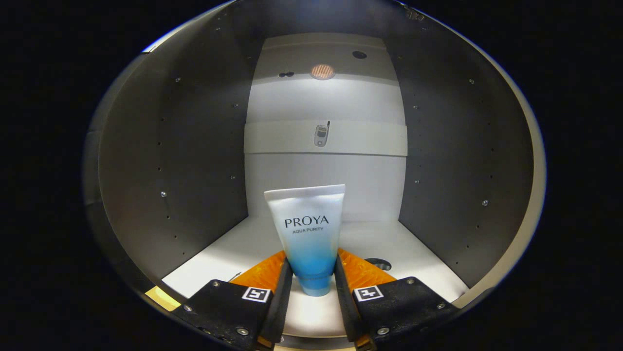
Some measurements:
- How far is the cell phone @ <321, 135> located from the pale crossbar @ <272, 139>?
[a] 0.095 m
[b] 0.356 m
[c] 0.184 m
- [a] 0.095 m
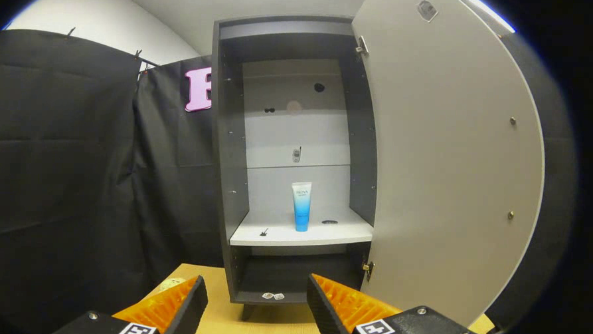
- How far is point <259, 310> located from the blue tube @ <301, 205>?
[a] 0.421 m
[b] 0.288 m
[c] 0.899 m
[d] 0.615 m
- [a] 0.421 m
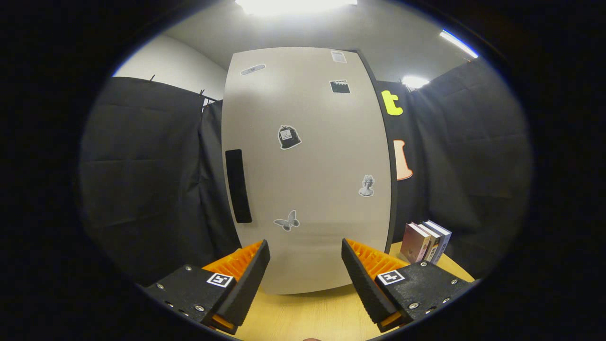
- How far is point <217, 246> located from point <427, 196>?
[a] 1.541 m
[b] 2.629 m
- [a] 1.541 m
